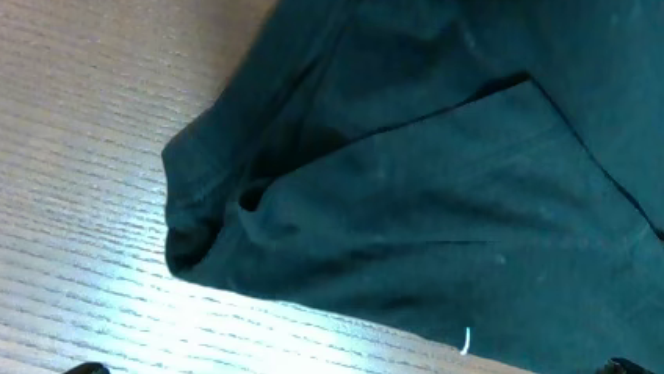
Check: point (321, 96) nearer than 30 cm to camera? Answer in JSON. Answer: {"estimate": true}
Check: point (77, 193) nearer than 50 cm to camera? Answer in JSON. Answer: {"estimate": true}
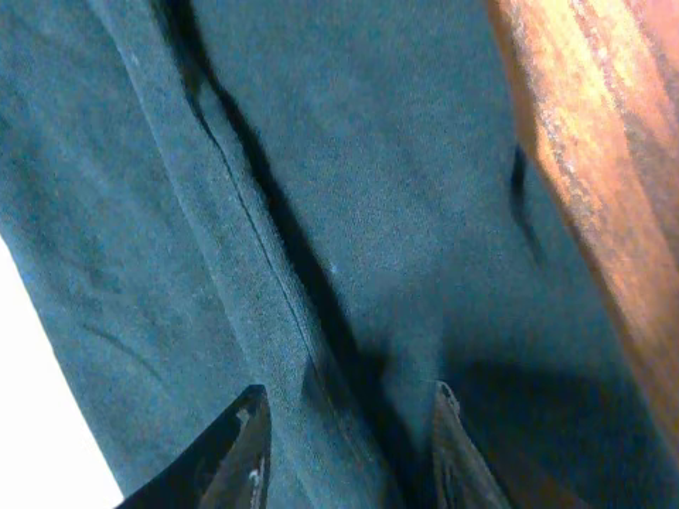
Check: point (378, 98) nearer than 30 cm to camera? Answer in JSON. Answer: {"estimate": true}
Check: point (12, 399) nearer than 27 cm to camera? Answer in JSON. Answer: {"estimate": true}
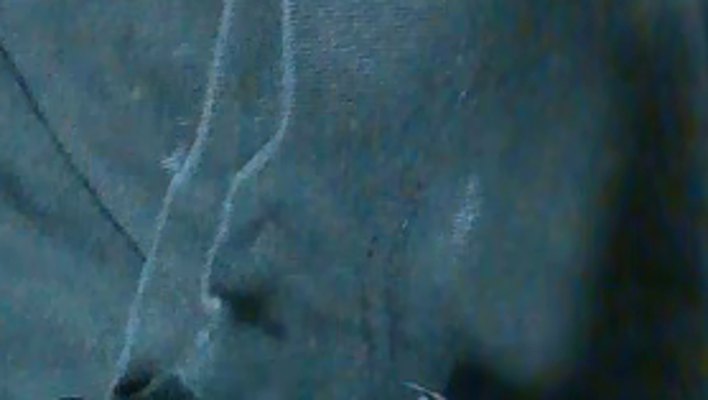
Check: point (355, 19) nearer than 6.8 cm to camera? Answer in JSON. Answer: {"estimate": false}
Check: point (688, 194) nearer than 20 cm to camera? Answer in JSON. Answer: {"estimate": true}
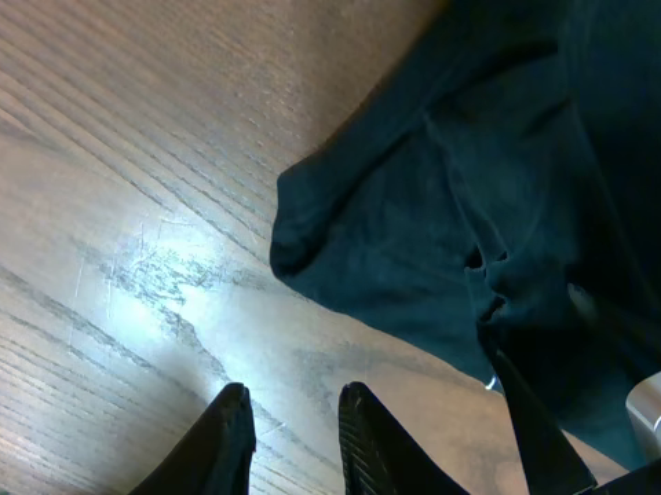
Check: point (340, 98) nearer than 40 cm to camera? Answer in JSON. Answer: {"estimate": true}
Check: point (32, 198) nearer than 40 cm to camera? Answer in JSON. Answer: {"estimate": true}
